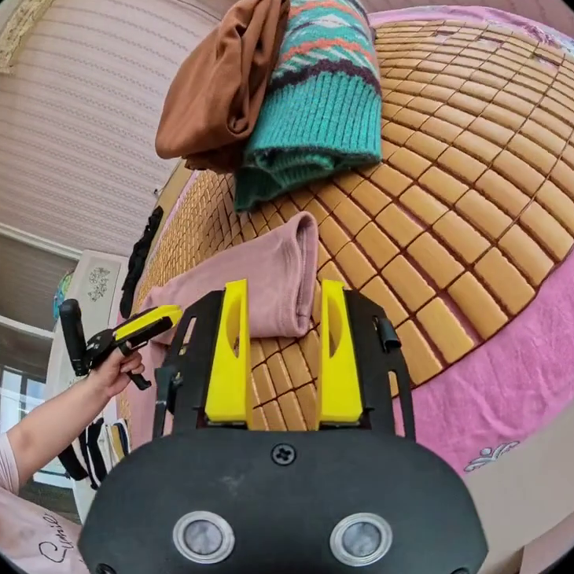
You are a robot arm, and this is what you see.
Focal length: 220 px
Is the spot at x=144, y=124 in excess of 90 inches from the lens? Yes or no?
No
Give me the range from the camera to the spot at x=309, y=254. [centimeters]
20.0 centimeters
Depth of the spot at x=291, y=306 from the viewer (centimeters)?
18.8 centimeters
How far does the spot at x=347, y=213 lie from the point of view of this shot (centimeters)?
18.8 centimeters
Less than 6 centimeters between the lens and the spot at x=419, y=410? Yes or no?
No
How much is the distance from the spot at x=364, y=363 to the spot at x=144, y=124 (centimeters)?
199.7 centimeters
